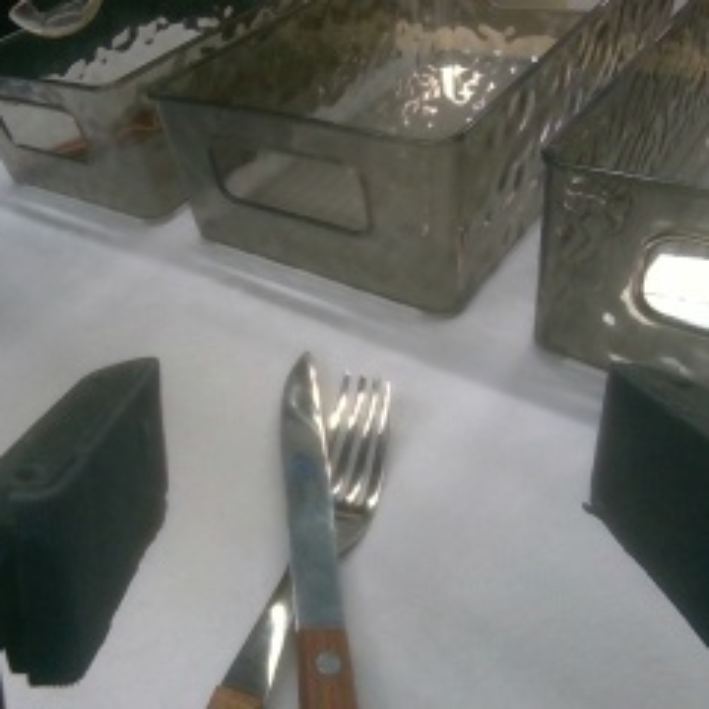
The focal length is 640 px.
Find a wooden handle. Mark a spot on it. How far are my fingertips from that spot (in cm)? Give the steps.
Where the fingertips would meet: pixel (371, 404), depth ≈ 11.2 cm
Wooden handle: pixel (323, 657), depth ≈ 16.1 cm
Ahead = object depth - fingertip depth = 16.1 - 11.2 = 4.9 cm
Right of the fingertips ≈ -0.8 cm
Down from the fingertips ≈ 6.7 cm
Distance = √(ahead² + right² + down²) = √(4.9² + (-0.8)² + 6.7²) = 8.3 cm
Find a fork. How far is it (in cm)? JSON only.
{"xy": [358, 415], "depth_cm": 23.2}
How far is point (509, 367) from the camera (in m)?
0.236
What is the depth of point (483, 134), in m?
0.221
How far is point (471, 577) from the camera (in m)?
0.182
